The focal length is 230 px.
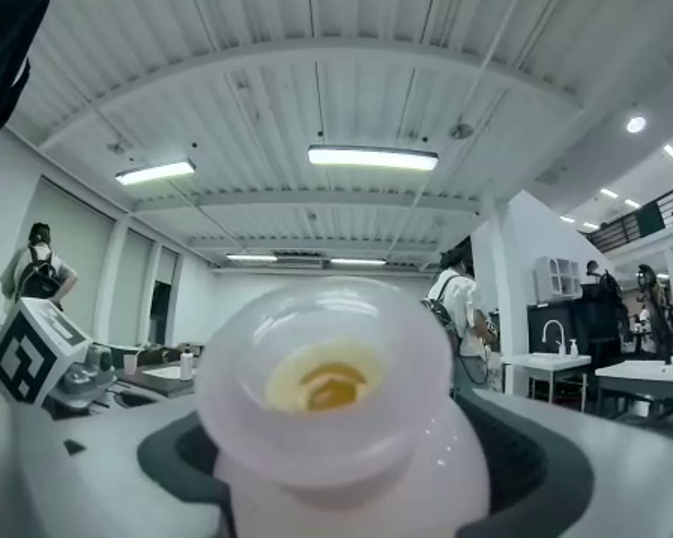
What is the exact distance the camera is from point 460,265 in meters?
1.52

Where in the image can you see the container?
[328,456]

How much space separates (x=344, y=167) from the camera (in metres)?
2.54

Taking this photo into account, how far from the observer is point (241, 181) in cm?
285.0

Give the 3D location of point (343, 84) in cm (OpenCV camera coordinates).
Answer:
(2.4, -145.3, 153.2)

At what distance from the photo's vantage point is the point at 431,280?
527.0 cm

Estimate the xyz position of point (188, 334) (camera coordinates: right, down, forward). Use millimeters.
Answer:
(-3496, 1484, 4781)

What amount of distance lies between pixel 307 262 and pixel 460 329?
14.014 feet

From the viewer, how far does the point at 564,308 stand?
155.4 centimetres

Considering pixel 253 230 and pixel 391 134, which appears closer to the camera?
pixel 391 134

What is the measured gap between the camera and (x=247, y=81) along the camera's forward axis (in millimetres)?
1504

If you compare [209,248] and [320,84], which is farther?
[209,248]

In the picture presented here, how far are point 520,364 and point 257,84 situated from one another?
3188 mm

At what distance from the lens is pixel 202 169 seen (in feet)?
8.45

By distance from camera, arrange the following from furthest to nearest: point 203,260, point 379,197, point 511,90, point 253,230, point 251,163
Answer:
1. point 203,260
2. point 253,230
3. point 379,197
4. point 251,163
5. point 511,90

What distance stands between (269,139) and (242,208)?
1601 millimetres

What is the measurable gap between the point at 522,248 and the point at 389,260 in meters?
2.74

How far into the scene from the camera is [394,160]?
6.268 ft
